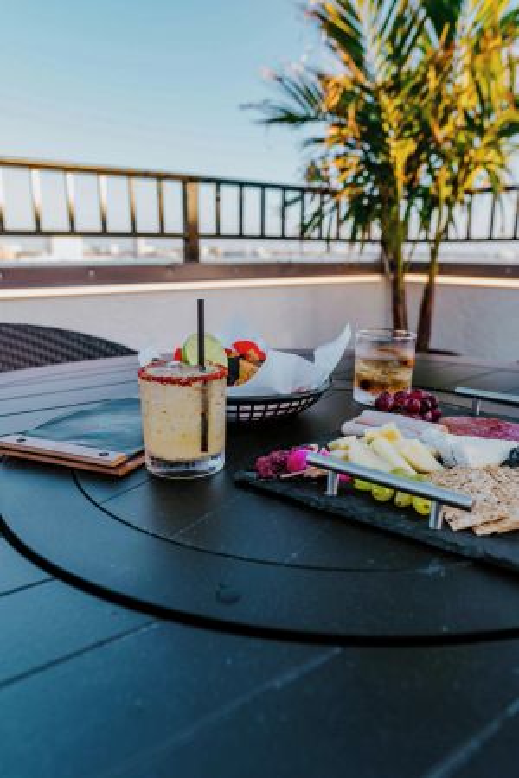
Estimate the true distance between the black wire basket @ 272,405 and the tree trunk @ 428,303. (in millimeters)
1894
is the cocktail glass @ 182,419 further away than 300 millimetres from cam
yes
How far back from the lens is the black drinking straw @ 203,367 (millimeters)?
643
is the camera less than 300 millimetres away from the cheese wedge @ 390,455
no
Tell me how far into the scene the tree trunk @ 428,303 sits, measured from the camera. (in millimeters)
2500
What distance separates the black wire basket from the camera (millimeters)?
717
